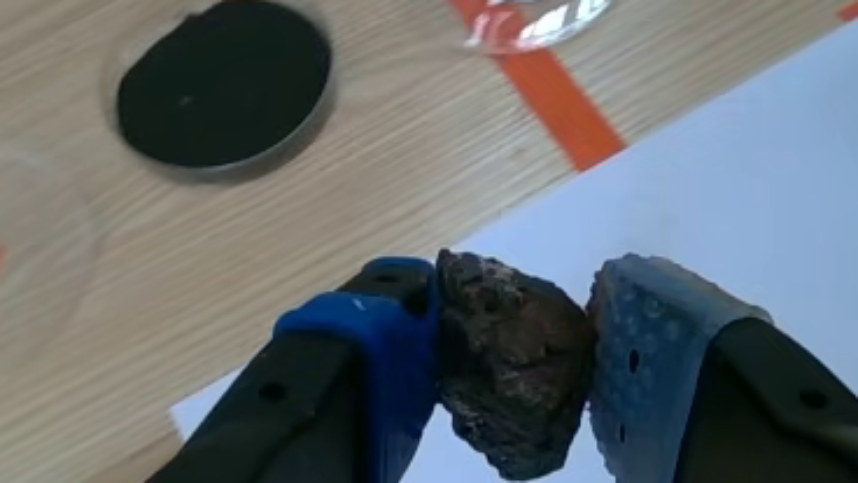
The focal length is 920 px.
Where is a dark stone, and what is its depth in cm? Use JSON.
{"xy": [509, 381], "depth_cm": 12.9}
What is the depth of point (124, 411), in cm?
29.5
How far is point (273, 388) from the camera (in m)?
0.10
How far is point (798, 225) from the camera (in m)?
0.30
